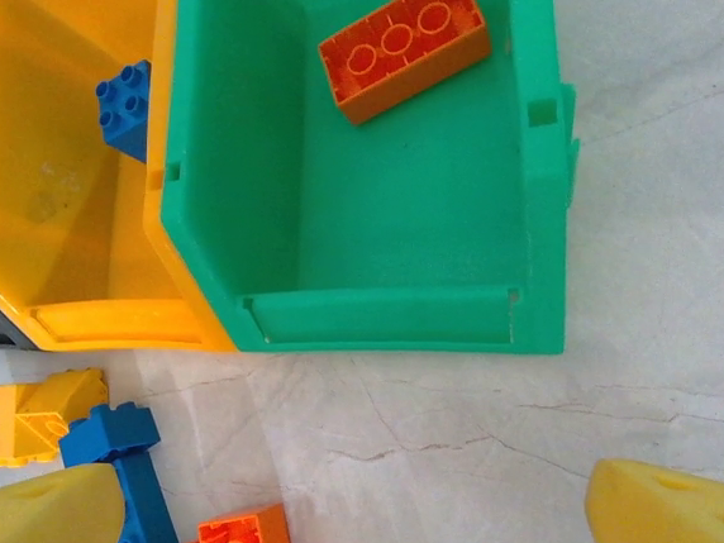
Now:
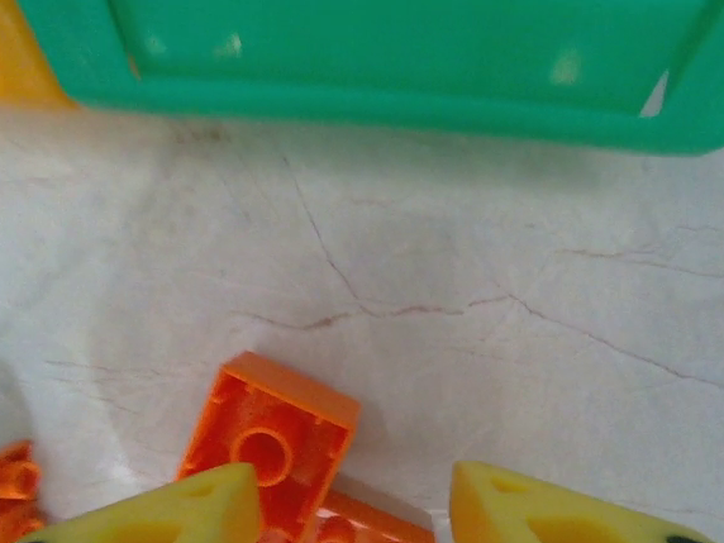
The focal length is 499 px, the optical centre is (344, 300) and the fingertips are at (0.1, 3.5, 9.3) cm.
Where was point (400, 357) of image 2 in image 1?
[426, 477]
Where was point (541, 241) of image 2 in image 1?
[505, 400]
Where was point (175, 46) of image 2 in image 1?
[282, 329]
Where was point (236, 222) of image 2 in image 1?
[327, 397]
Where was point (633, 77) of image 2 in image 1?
[496, 327]
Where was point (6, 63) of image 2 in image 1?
[214, 338]
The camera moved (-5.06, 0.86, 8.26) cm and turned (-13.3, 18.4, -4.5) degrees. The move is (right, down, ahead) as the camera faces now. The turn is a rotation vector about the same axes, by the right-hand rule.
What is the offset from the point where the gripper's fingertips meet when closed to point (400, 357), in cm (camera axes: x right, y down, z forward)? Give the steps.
In image 1: (426, 477)
Lens distortion: small
Without the rotation = (426, 477) rotated by (13.3, -18.4, 4.5) degrees = (255, 353)
Shift in x = 255 - 400 = -145 px
Pixels from centre = 255 - 344 = -89 px
Depth = (focal length * move right - pixels from centre * move ahead) / shift = (499 * (-5.06) - (-89) * 8.26) / (-145) = (-2524.94 - (-735.14)) / (-145) = -1789.8 / (-145) = 12.3 cm
Right of the camera = (x - centre x) * depth / focal length = (400 - 344) * 12.3 / 499 = 1.4 cm
Down from the camera = (y - centre y) * depth / focal length = (357 - 300) * 12.3 / 499 = 1.4 cm
Offset = (right, down, depth) - fingertips = (1.4, 1.4, 12.3) - (0.1, 3.5, 9.3) = (1.3, -2.1, 3.0) cm
Between the fingers? no
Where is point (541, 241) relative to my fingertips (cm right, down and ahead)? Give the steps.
In image 1: (505, 400)
Lens distortion: small
Without the rotation = (505, 400) rotated by (13.3, -18.4, 4.5) degrees = (334, 286)
Shift in x = 334 - 541 = -207 px
Pixels from centre = 334 - 344 = -10 px
Depth = (focal length * move right - pixels from centre * move ahead) / shift = (499 * (-5.06) - (-10) * 8.26) / (-207) = (-2524.94 - (-82.6)) / (-207) = -2442.34 / (-207) = 11.8 cm
Right of the camera = (x - centre x) * depth / focal length = (541 - 344) * 11.8 / 499 = 4.7 cm
Down from the camera = (y - centre y) * depth / focal length = (241 - 300) * 11.8 / 499 = -1.4 cm
Offset = (right, down, depth) - fingertips = (4.7, -1.4, 11.8) - (0.1, 3.5, 9.3) = (4.6, -4.9, 2.5) cm
Between the fingers? no
